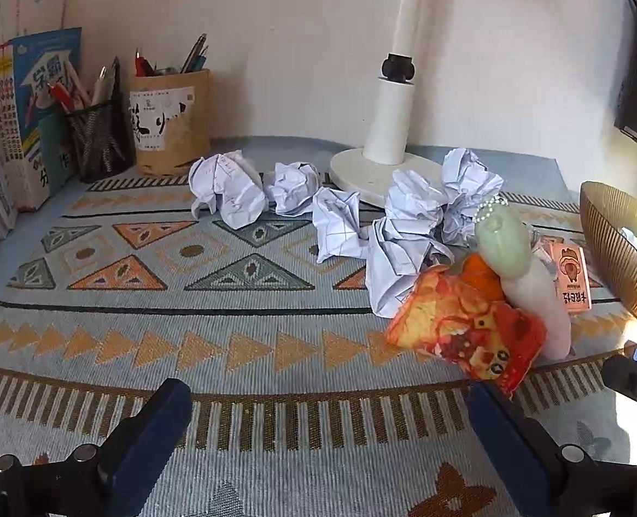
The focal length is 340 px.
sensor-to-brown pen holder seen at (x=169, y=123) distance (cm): 32
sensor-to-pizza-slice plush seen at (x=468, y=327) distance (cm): 16
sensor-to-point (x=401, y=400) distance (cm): 16
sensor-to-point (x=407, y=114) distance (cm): 35
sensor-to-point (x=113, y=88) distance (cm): 31
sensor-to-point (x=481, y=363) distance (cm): 15
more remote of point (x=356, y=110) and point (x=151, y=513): point (x=356, y=110)
